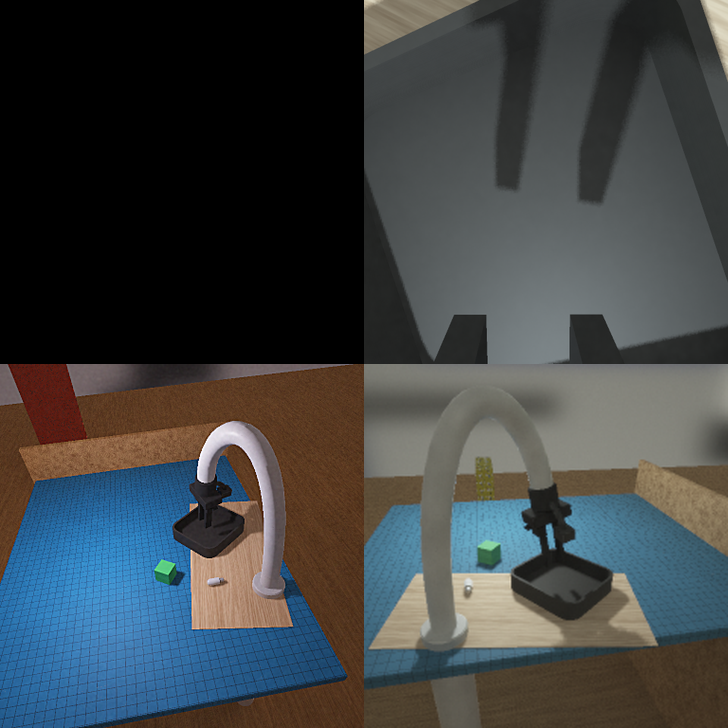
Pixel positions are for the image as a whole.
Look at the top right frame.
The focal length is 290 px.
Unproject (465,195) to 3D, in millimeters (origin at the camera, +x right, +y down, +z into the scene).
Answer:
(-44, 7, 157)

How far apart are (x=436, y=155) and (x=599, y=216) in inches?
3.65

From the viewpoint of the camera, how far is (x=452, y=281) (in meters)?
0.161

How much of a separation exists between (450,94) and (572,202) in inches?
3.40

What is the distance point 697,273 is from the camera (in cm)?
14.9

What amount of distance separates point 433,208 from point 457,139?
0.041m

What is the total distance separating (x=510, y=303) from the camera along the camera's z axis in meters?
0.158

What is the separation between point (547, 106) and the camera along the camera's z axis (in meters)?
0.150

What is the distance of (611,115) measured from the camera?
0.148m

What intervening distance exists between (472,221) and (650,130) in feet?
0.333

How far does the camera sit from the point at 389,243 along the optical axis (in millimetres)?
163

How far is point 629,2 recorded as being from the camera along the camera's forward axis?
0.414 feet

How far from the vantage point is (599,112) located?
0.148 metres

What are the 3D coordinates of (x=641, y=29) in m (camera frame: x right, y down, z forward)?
(0.043, -0.070, 0.139)
